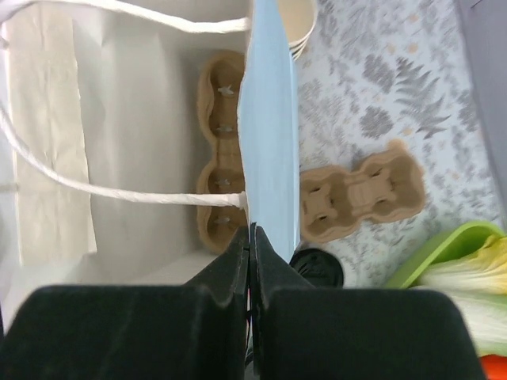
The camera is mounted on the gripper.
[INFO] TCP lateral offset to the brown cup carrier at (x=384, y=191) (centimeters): right: 21.4
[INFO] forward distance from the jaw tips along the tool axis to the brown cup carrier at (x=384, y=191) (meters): 0.248
